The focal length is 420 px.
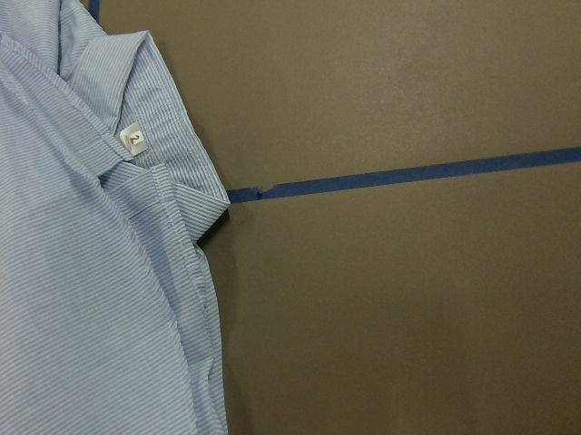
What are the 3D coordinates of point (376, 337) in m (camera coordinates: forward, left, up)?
(0.258, -0.052, -0.075)

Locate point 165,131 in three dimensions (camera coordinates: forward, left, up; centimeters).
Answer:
(30.3, 9.1, 6.1)

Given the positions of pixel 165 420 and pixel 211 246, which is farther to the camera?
pixel 211 246

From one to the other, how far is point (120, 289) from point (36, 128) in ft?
0.44

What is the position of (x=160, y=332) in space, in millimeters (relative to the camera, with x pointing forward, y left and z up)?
(257, 81, -71)

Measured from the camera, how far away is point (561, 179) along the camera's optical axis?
0.882ft

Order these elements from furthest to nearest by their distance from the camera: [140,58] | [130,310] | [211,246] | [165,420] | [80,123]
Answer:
1. [140,58]
2. [80,123]
3. [211,246]
4. [130,310]
5. [165,420]

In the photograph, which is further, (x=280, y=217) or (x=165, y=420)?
(x=280, y=217)

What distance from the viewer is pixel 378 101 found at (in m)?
0.30

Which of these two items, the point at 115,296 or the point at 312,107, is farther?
the point at 312,107

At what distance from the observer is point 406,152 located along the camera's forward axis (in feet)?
0.94

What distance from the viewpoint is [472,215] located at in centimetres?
27.0

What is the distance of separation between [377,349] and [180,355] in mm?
119

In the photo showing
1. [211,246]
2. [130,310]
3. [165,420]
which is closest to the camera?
[165,420]

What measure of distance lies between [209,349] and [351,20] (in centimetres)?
25.7

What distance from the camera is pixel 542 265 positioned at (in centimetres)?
25.7

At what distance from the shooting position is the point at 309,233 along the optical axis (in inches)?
11.00

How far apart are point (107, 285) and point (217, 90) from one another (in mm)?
159

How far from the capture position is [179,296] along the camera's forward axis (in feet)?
0.86

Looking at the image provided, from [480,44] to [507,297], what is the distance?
0.584 ft

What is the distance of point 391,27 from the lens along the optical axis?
0.31 metres

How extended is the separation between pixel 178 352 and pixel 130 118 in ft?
0.57

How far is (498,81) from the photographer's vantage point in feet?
0.95
